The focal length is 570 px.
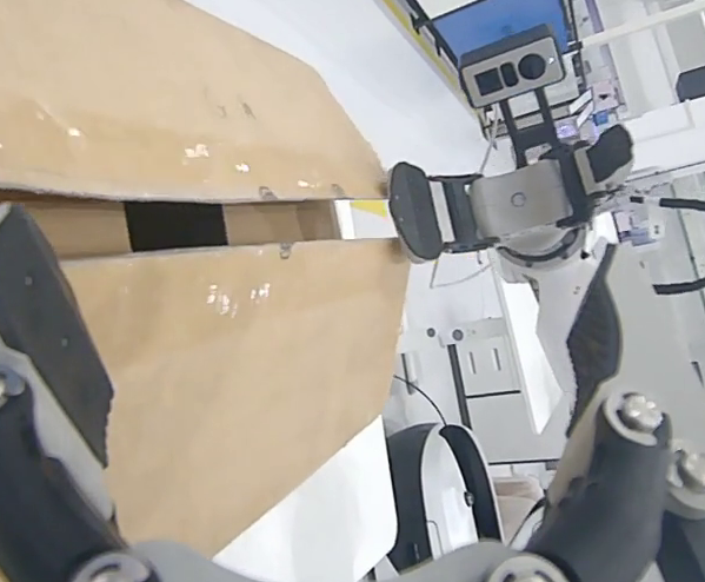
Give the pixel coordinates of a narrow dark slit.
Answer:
(172,223)

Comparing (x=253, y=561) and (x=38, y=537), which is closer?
(x=38, y=537)

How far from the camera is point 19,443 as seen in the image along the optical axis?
75 millimetres

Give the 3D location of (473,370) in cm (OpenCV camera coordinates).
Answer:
(67.3, 43.4, 323.8)

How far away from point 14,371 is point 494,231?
0.31m

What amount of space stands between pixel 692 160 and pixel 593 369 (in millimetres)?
5409

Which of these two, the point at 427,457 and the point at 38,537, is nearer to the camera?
the point at 38,537

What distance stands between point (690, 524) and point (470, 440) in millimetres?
2178

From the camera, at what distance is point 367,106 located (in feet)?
9.42

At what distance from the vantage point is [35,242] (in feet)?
0.32

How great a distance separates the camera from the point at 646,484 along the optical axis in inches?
3.03

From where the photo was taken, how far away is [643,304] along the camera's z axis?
10.6 centimetres

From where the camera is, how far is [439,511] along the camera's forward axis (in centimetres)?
186.2

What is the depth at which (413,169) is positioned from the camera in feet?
1.08

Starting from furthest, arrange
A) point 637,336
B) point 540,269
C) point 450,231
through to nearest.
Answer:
point 540,269 > point 450,231 > point 637,336

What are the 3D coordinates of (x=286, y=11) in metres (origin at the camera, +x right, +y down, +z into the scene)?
(-0.270, -1.169, 2.219)

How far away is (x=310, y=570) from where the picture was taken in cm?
56.8
